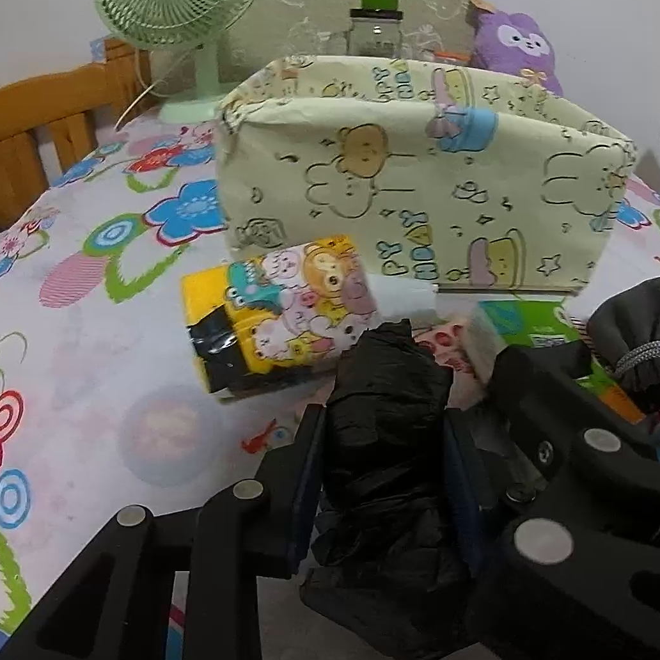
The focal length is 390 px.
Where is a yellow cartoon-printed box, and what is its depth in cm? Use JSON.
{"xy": [285, 310], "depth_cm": 14.7}
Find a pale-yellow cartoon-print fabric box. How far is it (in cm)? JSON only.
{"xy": [459, 178], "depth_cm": 16.0}
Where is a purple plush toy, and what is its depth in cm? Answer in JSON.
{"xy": [512, 45], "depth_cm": 47.0}
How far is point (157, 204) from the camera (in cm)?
26.8
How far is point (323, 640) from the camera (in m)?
0.091
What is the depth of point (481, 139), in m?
0.146
